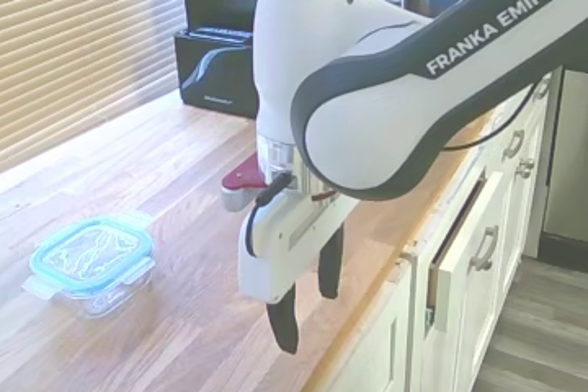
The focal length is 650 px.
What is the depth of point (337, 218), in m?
0.627
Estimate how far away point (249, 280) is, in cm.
53.4
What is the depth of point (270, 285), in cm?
52.7
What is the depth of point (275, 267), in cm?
52.6
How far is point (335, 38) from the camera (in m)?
0.495
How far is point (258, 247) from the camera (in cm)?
52.0
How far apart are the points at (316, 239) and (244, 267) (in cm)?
8.7
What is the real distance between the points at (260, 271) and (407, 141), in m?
0.193
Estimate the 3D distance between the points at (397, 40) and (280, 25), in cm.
9.2
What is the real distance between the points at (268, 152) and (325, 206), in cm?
9.0
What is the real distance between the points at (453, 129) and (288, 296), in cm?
25.9
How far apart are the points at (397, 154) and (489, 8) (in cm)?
10.0
